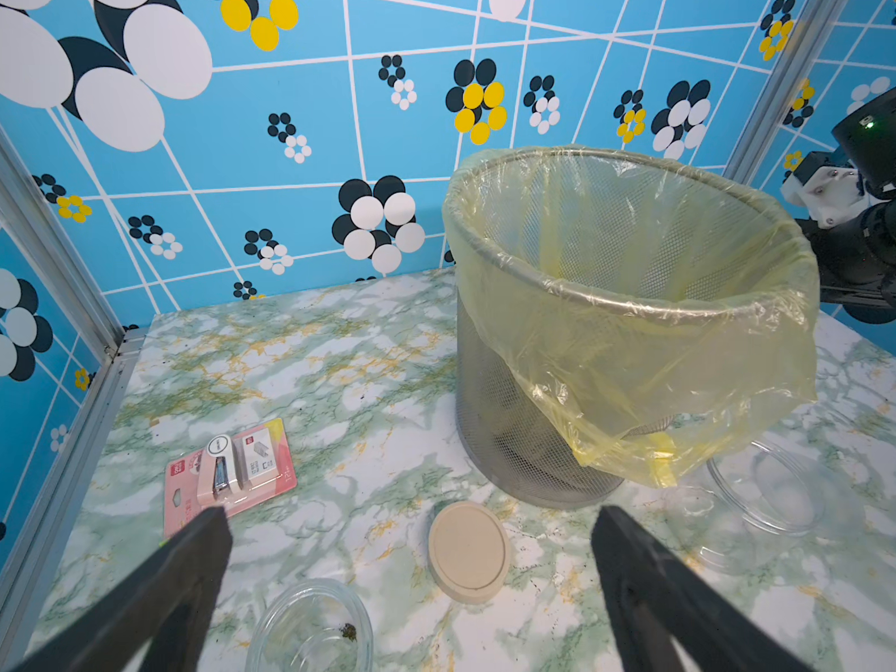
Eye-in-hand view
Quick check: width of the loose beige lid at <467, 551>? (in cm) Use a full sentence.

The estimated width of the loose beige lid at <467, 551> is 8.0 cm.

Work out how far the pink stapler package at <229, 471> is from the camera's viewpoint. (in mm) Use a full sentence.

Relative to the camera, the pink stapler package at <229, 471> sits at a depth of 414 mm.

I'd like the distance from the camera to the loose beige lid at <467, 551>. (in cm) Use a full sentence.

From the viewpoint of this photo, the loose beige lid at <467, 551> is 37.1 cm away.

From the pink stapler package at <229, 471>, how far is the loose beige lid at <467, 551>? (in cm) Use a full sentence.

The distance of the pink stapler package at <229, 471> from the loose beige lid at <467, 551> is about 26.2 cm.

